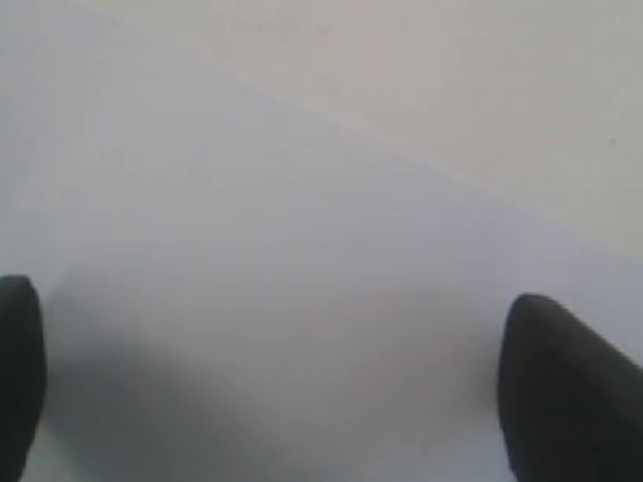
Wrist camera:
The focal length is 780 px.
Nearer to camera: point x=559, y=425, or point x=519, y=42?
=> That's point x=559, y=425.
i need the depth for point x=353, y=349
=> Somewhere near 13.8 cm.
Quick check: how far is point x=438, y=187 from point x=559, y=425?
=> approx 5.6 cm
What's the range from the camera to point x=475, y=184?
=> Its depth is about 14.3 cm.
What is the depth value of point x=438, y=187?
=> It's about 14.2 cm away.
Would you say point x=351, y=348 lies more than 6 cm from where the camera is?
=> Yes
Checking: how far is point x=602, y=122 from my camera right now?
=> Somewhere near 14.6 cm.
